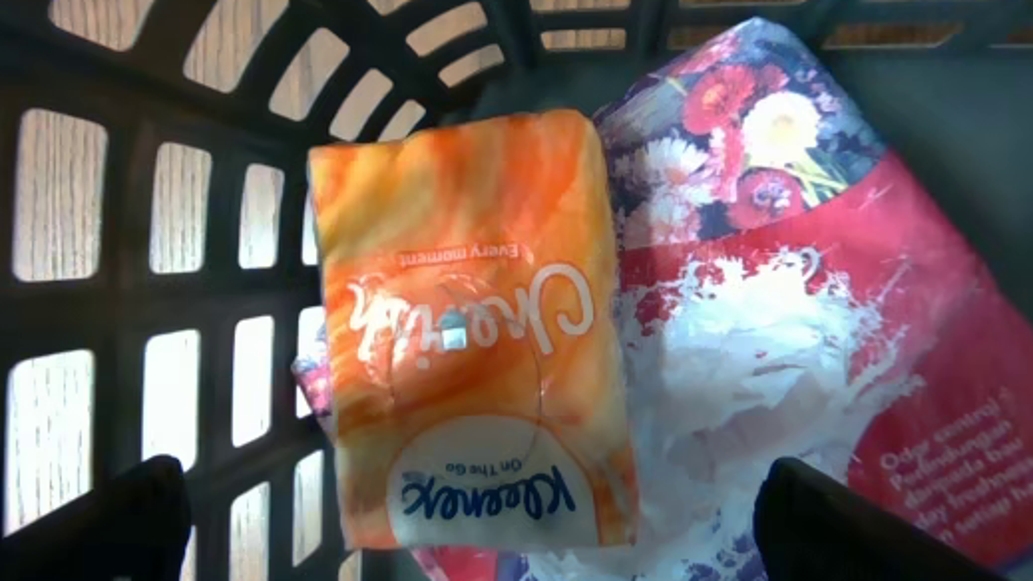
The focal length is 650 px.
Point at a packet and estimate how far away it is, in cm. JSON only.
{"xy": [462, 211], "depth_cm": 11.6}
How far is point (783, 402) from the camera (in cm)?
11.9
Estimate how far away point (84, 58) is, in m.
0.084
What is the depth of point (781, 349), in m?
0.119
